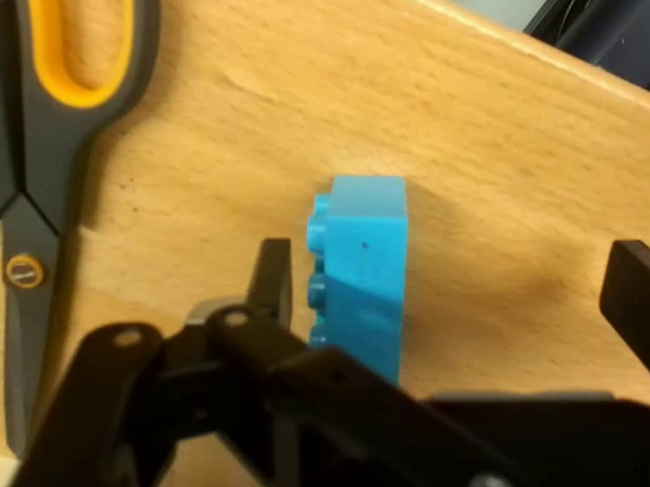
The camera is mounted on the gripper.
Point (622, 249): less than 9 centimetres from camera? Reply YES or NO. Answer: NO
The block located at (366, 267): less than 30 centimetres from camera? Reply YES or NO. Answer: YES
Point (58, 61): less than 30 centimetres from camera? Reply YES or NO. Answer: YES
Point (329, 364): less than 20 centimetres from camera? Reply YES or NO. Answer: YES
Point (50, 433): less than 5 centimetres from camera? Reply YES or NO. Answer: NO
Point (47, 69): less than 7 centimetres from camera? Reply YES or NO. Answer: NO
